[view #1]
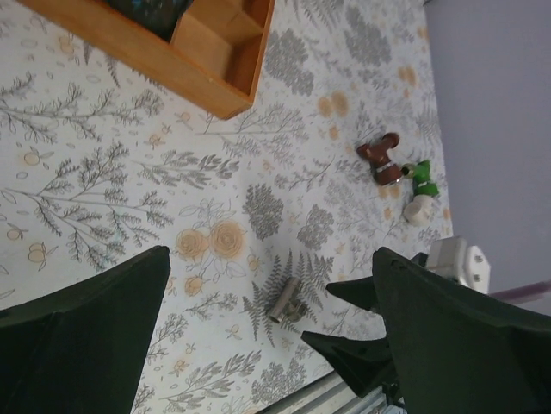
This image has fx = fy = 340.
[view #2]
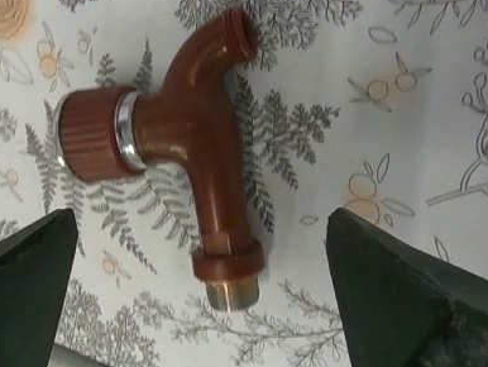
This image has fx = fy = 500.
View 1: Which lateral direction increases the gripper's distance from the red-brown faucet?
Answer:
left
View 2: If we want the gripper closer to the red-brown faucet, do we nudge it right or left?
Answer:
left
